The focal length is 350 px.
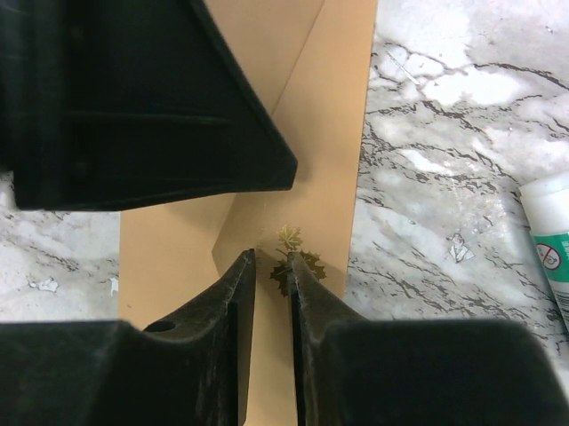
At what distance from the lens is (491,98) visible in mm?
131

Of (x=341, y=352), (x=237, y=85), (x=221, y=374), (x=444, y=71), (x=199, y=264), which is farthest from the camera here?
(x=199, y=264)

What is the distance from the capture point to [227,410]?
85mm

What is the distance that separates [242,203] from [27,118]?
93 mm

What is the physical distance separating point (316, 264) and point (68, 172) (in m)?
0.100

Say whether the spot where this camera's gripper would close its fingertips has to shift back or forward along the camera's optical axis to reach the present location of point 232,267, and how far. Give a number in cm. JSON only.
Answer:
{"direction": "back", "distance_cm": 2.4}

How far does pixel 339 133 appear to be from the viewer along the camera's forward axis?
0.143 m

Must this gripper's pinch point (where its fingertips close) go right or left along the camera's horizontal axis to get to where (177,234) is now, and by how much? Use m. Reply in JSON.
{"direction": "left", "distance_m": 0.046}

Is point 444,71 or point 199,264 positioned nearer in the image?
point 444,71

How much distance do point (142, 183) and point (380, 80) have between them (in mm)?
99

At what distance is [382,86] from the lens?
0.455 ft

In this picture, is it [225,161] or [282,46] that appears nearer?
[225,161]

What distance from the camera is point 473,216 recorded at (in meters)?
0.136

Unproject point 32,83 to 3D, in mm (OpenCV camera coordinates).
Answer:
(-50, -26, 68)

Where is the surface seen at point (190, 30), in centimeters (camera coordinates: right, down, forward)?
(-2.5, -4.8, 8.9)

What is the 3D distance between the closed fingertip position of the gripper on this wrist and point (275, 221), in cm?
1.7

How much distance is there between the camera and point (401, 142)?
0.457 ft

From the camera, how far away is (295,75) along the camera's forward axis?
145 millimetres

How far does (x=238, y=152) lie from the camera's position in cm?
11.5

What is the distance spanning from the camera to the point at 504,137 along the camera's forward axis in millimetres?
131

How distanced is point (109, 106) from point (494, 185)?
0.438 ft

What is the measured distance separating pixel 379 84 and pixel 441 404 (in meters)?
0.132

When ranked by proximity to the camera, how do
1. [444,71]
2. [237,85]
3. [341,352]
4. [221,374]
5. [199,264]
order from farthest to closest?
[199,264] > [444,71] > [237,85] > [221,374] > [341,352]

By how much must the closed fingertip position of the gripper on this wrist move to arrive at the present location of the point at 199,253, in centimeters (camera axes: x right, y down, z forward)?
(-3.5, -0.2, 1.4)

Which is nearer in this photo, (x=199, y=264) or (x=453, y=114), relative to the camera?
(x=453, y=114)

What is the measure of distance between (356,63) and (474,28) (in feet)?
0.146

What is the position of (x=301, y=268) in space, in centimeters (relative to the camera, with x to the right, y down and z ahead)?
(0.5, 1.9, 12.3)
